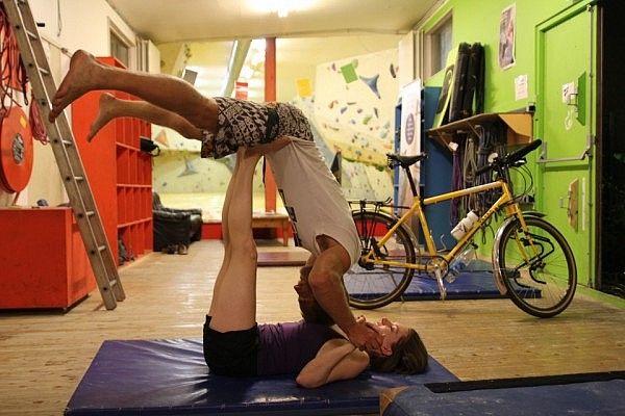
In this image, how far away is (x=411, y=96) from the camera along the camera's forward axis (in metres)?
6.77

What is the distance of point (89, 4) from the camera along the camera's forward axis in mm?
6004

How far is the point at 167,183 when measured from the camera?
30.5 feet

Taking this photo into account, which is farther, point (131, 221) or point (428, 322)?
point (131, 221)

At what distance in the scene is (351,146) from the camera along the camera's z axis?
905 cm

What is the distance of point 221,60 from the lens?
9172 mm

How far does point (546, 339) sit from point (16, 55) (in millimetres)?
3798

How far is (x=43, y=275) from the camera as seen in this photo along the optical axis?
141 inches

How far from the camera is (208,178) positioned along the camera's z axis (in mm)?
9383

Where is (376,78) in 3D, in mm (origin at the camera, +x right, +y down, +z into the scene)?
(1015, -2056, 8906)

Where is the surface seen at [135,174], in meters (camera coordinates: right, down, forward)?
(-2.04, -0.39, 6.49)

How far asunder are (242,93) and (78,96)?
7.27 metres

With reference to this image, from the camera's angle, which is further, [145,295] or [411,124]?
[411,124]

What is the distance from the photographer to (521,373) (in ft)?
8.04

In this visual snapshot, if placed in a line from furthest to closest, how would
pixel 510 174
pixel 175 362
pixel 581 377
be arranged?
pixel 510 174, pixel 175 362, pixel 581 377

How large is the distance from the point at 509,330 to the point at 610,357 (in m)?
0.60

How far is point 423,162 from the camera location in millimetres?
6574

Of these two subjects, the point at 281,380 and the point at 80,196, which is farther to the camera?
the point at 80,196

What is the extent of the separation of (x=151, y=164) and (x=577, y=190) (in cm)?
513

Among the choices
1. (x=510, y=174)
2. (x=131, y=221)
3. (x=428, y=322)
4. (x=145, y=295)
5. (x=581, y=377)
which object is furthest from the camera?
(x=131, y=221)

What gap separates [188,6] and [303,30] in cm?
189

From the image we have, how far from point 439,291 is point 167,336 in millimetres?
1923

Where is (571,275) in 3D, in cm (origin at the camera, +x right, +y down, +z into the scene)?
(163, 42, 354)
